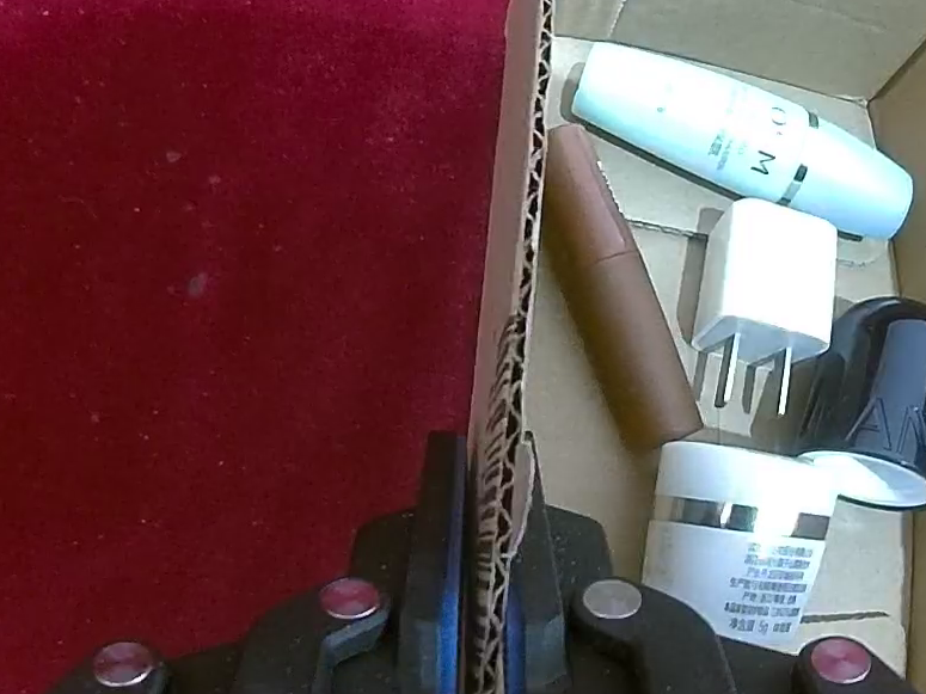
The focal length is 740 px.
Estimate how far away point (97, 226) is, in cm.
17.4
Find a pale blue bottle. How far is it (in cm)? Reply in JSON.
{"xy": [736, 139], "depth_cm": 15.9}
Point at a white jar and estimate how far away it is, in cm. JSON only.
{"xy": [736, 539], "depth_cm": 12.1}
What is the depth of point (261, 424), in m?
0.157
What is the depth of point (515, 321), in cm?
9.6
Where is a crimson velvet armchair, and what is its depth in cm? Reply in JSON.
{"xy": [67, 216], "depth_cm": 17.5}
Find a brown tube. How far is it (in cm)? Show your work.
Pixel: (617, 288)
Endpoints: (566, 307), (648, 274)
Size in the image = √((648 - 566)² + (307 - 274)²) = 88 px
Actual size ≈ 1.9 cm
Distance from the camera = focal length · actual size / size in the image = 740 · 1.9 / 88 = 16.0 cm
